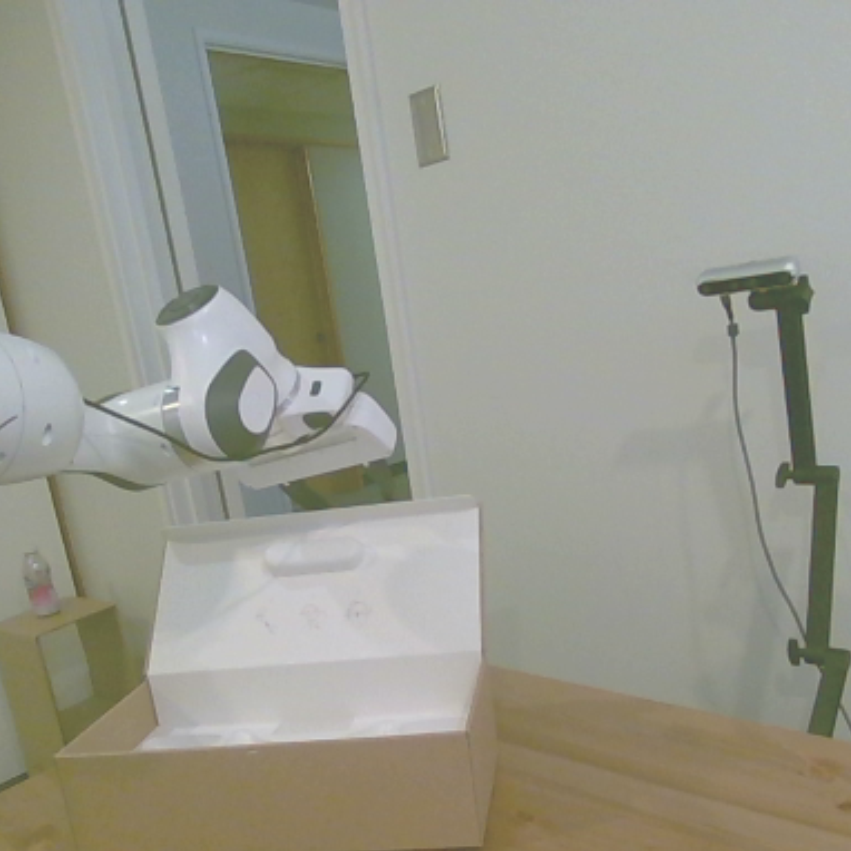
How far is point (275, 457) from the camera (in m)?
0.991
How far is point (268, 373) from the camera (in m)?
0.844
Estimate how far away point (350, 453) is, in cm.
97.1
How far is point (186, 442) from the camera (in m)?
0.800
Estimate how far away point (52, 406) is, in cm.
60.1
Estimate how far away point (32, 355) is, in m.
0.598
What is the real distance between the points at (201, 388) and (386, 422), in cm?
22.2
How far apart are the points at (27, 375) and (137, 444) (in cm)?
23.4
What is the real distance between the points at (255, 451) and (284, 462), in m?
0.169
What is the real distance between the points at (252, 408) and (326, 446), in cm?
15.9
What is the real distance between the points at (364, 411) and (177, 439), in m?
0.206
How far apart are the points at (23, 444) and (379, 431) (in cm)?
40.7
